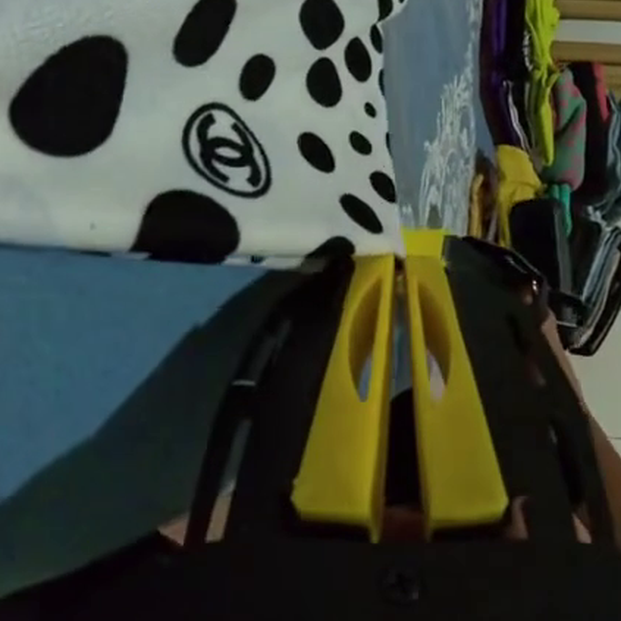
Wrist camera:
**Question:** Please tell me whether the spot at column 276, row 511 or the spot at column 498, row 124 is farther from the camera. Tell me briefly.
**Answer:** The spot at column 498, row 124, by depth.

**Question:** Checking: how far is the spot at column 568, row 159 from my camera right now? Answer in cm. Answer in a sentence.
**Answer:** That's 80.7 centimetres.

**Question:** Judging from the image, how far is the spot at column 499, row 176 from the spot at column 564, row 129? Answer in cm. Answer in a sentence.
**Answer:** That's roughly 50.9 centimetres.

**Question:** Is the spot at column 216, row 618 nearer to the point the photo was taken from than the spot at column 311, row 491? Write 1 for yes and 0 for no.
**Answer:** 1

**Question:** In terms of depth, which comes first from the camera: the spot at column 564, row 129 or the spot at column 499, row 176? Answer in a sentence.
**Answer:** The nearer one is the spot at column 499, row 176.

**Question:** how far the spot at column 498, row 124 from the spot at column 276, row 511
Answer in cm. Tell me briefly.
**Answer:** About 74.3 centimetres.

